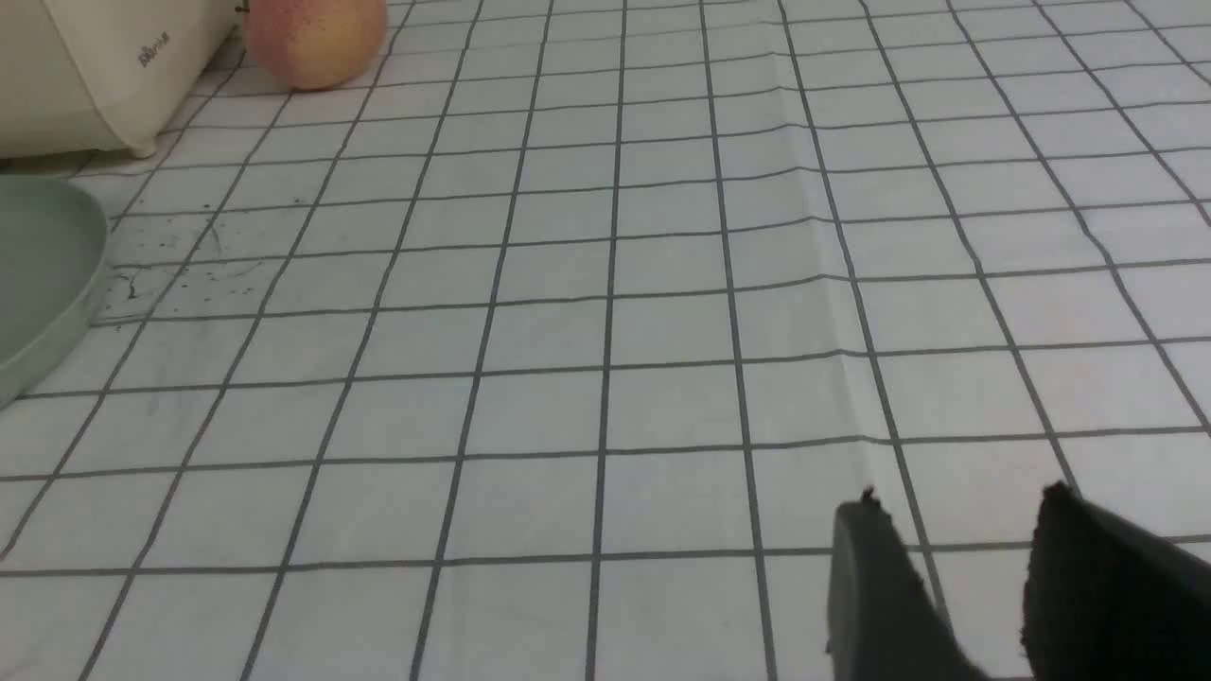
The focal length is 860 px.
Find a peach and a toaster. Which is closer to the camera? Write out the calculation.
Peach: pixel (318, 37), depth ~ 46.5 cm
Toaster: pixel (96, 76), depth ~ 40.6 cm
Depths: 40.6 < 46.5
Closer: toaster
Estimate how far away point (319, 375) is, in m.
0.326
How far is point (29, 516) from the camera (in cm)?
29.5
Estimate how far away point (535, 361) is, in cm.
31.5
